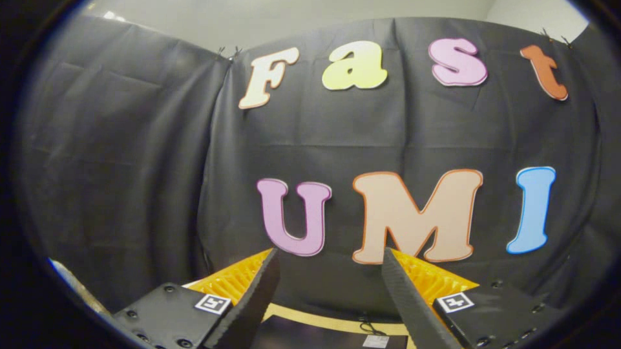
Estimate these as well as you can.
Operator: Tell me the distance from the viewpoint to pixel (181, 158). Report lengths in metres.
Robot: 0.821 m
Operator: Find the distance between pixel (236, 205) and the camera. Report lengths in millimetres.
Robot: 821 mm
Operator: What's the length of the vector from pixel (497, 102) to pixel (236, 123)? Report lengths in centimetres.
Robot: 98.5 cm
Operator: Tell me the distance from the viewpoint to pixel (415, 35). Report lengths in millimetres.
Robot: 524 mm
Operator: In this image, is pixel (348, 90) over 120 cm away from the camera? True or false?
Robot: False
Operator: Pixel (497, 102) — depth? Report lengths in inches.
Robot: 15.6 in
